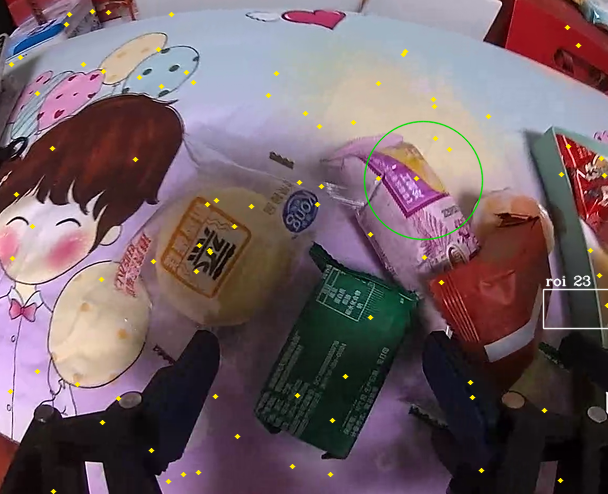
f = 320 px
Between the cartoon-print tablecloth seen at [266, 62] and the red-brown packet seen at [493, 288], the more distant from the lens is the cartoon-print tablecloth.
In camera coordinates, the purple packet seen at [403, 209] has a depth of 0.13 meters.
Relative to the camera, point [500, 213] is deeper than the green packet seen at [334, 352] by 0.03 meters.
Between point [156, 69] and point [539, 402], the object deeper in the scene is point [156, 69].
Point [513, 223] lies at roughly 0.13 meters from the camera.
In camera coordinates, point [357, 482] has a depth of 0.12 meters.
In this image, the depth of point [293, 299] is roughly 0.15 meters.
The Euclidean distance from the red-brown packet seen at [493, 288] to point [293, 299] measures 0.09 meters.
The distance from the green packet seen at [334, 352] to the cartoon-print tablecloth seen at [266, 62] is 0.19 meters.
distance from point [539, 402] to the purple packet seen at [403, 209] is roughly 0.14 meters
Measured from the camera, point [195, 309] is 0.11 meters away.
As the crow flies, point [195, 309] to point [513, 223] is 0.15 meters.
